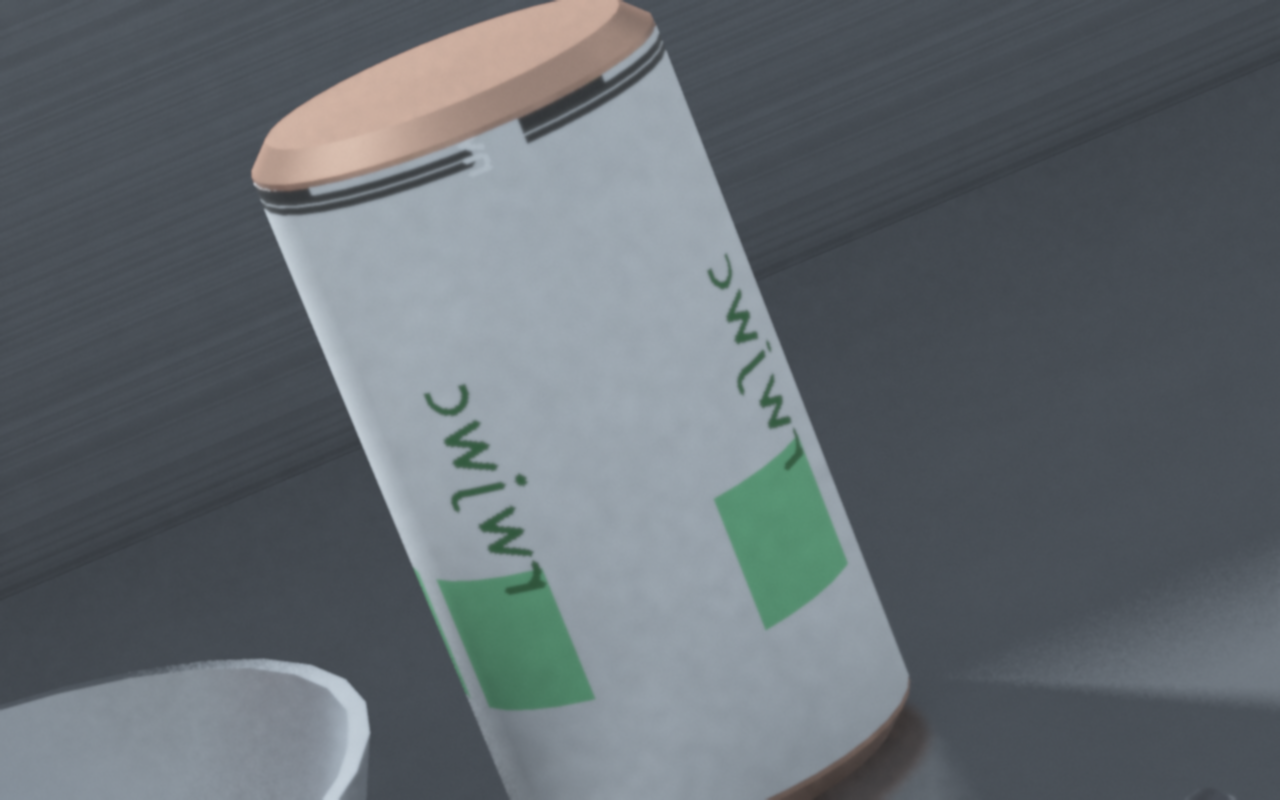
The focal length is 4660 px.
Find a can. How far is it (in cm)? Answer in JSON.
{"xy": [583, 415], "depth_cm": 69.2}
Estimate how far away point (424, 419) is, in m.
0.699
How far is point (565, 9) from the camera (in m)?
0.722
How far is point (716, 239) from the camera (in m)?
0.706
